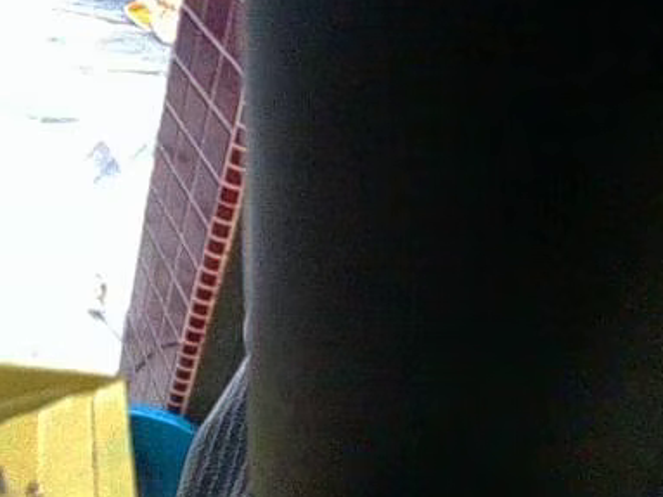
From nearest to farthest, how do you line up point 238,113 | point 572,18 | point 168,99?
point 572,18 < point 238,113 < point 168,99

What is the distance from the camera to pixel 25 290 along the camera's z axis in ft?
3.710

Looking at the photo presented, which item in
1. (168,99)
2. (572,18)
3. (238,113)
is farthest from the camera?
(168,99)

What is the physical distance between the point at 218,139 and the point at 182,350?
0.250m

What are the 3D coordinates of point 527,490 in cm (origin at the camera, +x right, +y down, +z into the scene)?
(1.8, 2.3, 6.7)

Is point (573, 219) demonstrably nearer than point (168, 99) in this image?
Yes

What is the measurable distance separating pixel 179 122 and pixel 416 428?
642 millimetres

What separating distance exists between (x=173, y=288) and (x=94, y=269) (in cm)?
50.1

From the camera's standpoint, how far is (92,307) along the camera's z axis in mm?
1140

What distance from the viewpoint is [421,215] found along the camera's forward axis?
55 millimetres

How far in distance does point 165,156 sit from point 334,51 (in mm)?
687

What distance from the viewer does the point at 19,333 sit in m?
1.060

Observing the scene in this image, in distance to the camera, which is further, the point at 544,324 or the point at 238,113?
the point at 238,113

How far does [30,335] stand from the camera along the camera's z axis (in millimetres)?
1062

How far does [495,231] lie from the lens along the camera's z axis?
5.3 centimetres

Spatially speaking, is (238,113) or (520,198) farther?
(238,113)

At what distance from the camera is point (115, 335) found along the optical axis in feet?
3.637

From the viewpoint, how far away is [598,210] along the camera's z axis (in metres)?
0.051

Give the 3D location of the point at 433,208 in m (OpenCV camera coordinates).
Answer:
(0.008, -0.003, 0.054)

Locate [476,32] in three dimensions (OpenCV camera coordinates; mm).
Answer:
(10, -14, 47)

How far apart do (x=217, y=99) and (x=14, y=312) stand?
679 mm

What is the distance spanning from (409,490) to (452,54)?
1.63 inches

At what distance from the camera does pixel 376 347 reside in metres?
0.063
